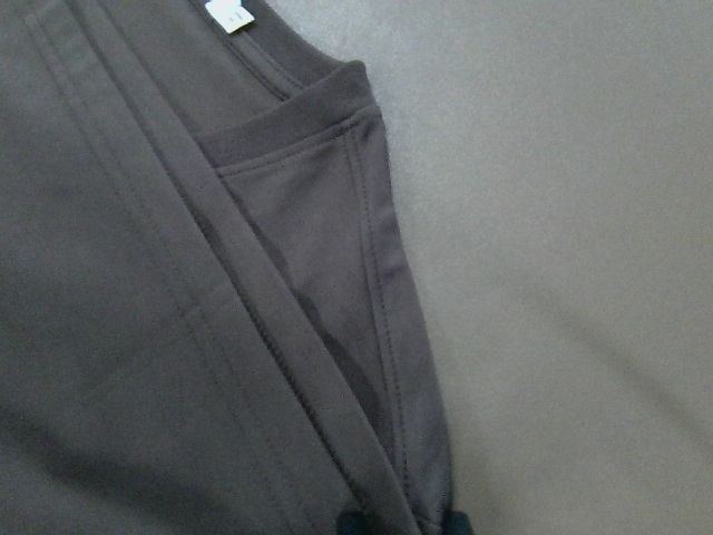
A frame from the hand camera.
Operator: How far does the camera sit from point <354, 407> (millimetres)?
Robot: 165 mm
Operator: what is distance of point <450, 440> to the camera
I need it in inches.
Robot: 6.3 in
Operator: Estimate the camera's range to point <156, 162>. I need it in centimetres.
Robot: 19.7 cm
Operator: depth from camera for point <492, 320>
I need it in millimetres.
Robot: 167 mm
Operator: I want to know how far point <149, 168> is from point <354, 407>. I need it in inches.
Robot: 4.7 in
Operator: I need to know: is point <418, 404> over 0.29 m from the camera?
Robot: no
